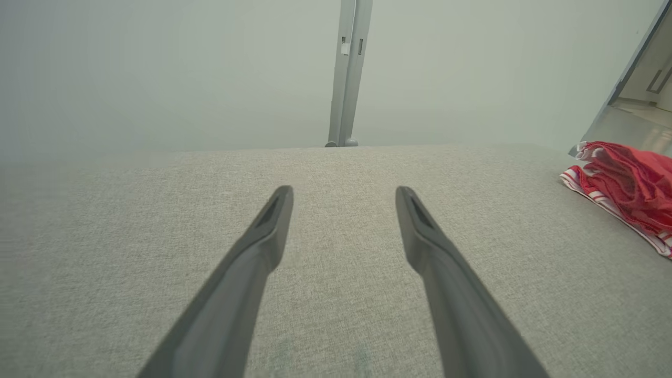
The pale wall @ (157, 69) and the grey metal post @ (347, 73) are 0.40 m apart.
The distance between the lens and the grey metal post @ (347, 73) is 0.63 m.
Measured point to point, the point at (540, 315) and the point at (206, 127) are 0.65 m apart.
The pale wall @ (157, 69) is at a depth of 0.49 m.
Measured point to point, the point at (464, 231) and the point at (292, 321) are 0.19 m apart.
